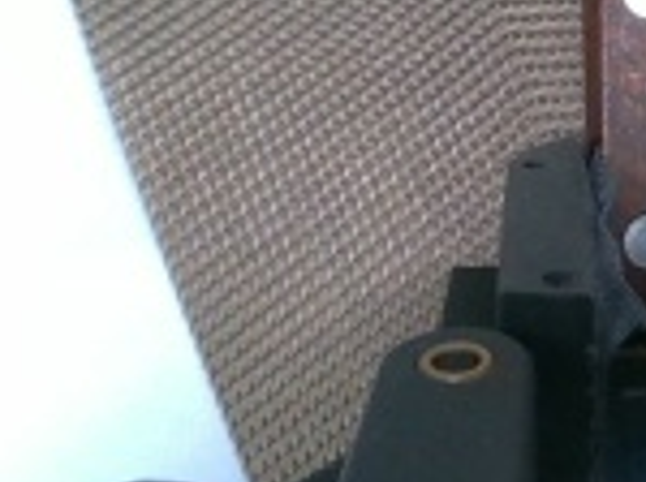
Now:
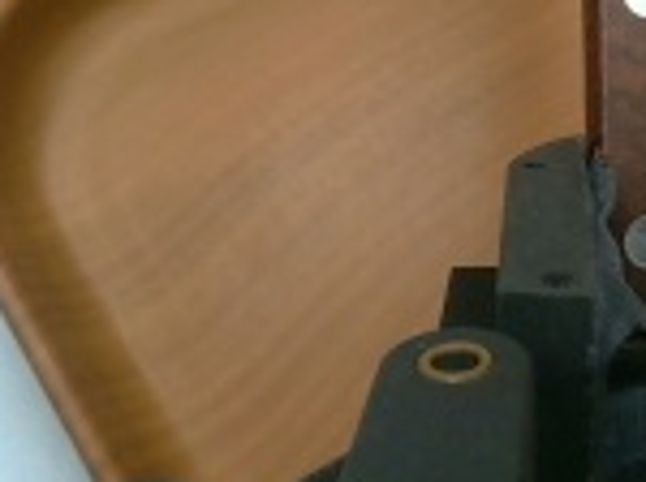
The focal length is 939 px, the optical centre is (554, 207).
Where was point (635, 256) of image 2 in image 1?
moved
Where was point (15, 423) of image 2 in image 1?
out of view
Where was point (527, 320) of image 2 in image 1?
on the gripper
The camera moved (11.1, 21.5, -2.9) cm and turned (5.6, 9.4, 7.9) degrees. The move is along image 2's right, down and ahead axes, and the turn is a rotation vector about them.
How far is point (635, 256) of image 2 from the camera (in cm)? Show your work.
Same point in image 1: it moved, so can't triangulate
Estimated depth ~ 9.7 cm
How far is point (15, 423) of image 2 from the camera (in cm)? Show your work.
Same point in image 1: out of view, so can't triangulate
Estimated depth ~ 12.4 cm
